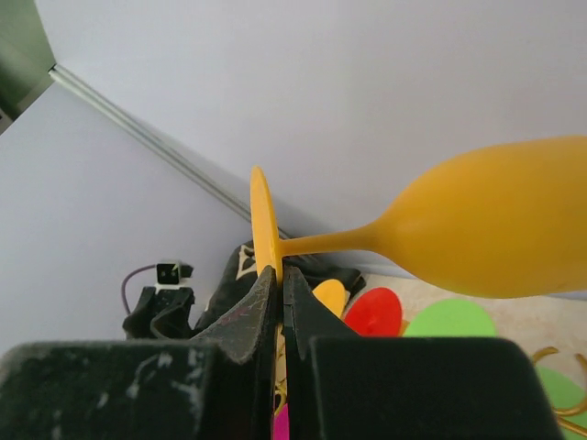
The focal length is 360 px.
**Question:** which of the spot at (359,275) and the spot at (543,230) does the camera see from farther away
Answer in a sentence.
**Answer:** The spot at (359,275) is the farther one.

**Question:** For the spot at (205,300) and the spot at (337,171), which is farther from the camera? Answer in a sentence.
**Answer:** The spot at (205,300) is the more distant one.

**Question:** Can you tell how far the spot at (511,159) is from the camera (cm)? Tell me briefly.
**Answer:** 13.5 centimetres from the camera.

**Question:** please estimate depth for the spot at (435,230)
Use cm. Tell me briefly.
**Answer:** Around 14.2 centimetres.

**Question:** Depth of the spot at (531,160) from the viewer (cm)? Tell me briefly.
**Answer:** Somewhere near 13.2 centimetres.

